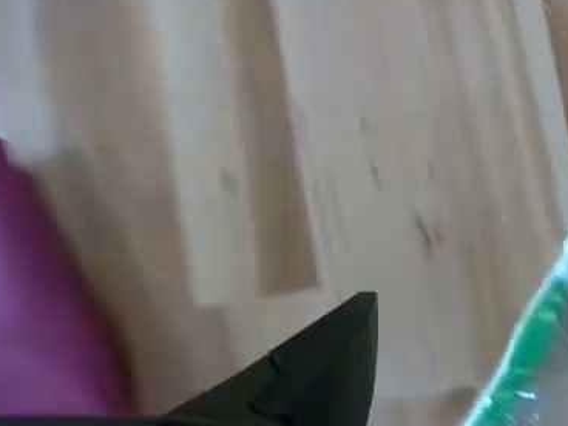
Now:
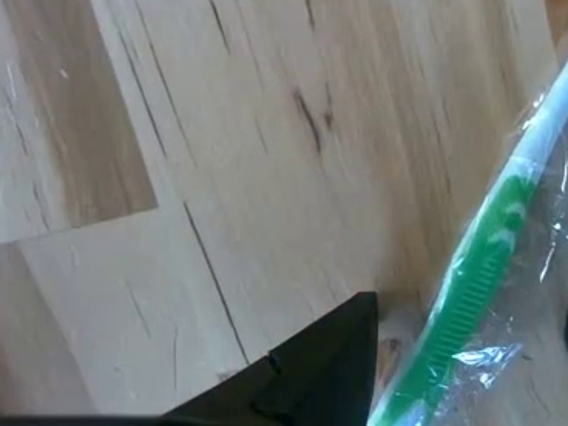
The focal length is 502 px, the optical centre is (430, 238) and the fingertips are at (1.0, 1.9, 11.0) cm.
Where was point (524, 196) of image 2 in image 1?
[564, 290]
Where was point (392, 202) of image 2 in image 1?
[475, 290]
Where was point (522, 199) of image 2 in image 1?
[562, 292]
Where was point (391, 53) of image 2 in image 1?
[479, 197]
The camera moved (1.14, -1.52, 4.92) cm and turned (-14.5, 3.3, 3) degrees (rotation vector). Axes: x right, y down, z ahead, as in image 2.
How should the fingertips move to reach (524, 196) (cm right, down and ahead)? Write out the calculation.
Match in image 1: (564, 290)
Lens distortion: small
Without the rotation = (564, 290) rotated by (14.5, -3.3, -3) degrees = (533, 156)
Parallax in y = 156 − 196 = -40 px
Pixels from centre = 156 − 238 = -82 px
Depth = (focal length × move down − pixels from centre × move ahead) / parallax = (502 × (-1.52) − (-82) × 4.92) / (-40) = (-763.04 − (-403.44)) / (-40) = -359.6 / (-40) = 9.0 cm
Right of the camera = (x − centre x) × depth / focal length = (524 − 430) × 9.0 / 502 = 1.7 cm
Down from the camera = (y − centre y) × depth / focal length = (196 − 238) × 9.0 / 502 = -0.8 cm
Offset = (right, down, depth) − fingertips = (1.7, -0.8, 9.0) − (1.0, 1.9, 11.0) = (0.7, -2.7, -2.0) cm
Is that point where the fingertips would close? no
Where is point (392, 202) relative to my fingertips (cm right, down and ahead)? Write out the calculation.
Match in image 1: (475, 290)
Lens distortion: small
Without the rotation = (475, 290) rotated by (14.5, -3.3, -3) degrees = (445, 161)
Parallax in x = 445 − 392 = 53 px
Pixels from centre = 445 − 430 = 15 px
Depth = (focal length × move right − pixels from centre × move ahead) / parallax = (502 × 1.14 − 15 × 4.92) / 53 = (572.28 − 73.8) / 53 = 498.48 / 53 = 9.4 cm
Right of the camera = (x − centre x) × depth / focal length = (392 − 430) × 9.4 / 502 = -0.7 cm
Down from the camera = (y − centre y) × depth / focal length = (202 − 238) × 9.4 / 502 = -0.7 cm
Offset = (right, down, depth) − fingertips = (-0.7, -0.7, 9.4) − (1.0, 1.9, 11.0) = (-1.7, -2.6, -1.6) cm
Is that point where the fingertips would close? no
